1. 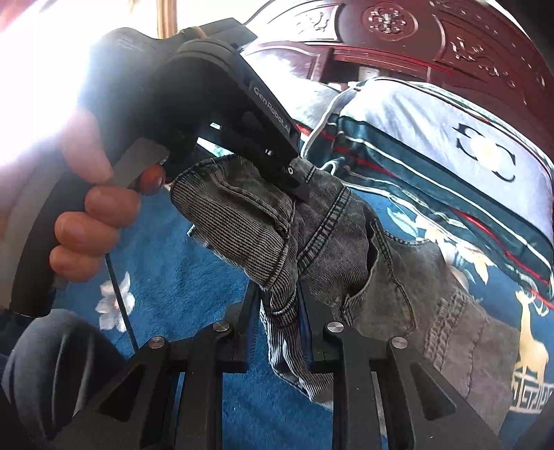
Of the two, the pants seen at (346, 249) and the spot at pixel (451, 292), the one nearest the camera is the pants seen at (346, 249).
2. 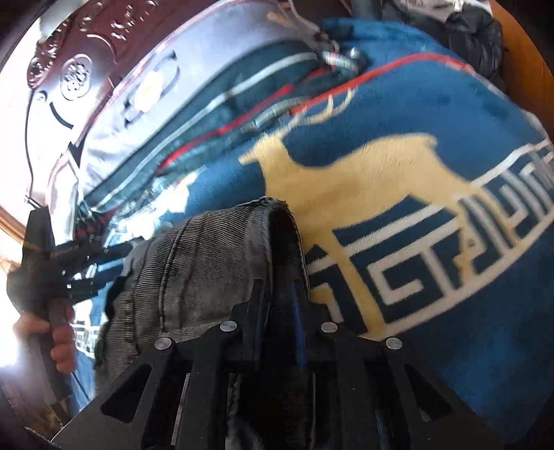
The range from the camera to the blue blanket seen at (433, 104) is 0.125 meters.
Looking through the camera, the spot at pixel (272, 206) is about 0.129 meters away.
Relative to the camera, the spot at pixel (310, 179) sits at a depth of 0.162 meters.
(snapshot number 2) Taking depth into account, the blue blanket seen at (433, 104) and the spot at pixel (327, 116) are 0.108 meters apart.
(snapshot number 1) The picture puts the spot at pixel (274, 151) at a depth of 0.120 meters.
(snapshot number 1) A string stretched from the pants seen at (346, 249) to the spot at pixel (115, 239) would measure 0.145 meters.
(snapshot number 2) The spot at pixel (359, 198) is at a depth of 0.136 meters.
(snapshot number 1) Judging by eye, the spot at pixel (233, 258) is 0.101 meters from the camera.
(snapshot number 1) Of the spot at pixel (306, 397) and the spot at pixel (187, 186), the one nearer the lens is the spot at pixel (187, 186).
